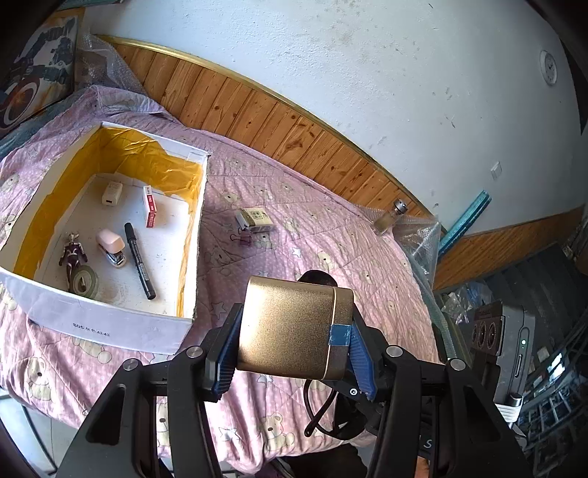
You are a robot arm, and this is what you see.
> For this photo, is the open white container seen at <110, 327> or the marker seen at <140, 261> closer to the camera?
The open white container.
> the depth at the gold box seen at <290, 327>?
9.6 cm.
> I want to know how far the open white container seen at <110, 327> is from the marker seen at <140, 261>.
13.9 cm.
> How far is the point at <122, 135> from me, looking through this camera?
26.6 cm.
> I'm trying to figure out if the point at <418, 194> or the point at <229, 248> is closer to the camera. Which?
The point at <229, 248>.
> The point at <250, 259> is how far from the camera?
42.8 cm.
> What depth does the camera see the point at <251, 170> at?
65.5 cm.
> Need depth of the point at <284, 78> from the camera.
55.7 cm.
